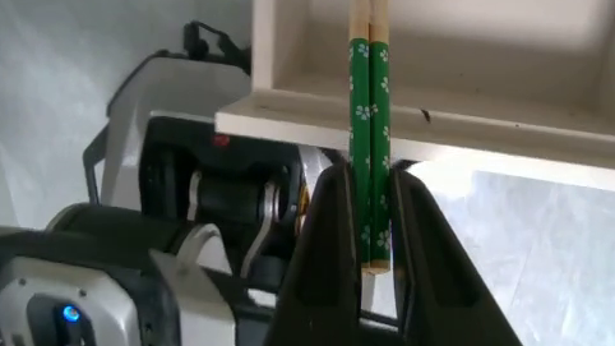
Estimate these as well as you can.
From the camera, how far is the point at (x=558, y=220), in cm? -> 80.0 cm.
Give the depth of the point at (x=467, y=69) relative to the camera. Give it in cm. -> 45.0 cm.
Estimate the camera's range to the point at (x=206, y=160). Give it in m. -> 0.739 m.
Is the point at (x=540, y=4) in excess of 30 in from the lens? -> Nope.
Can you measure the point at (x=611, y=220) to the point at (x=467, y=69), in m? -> 0.575 m.
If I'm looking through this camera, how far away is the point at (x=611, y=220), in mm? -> 775 mm.
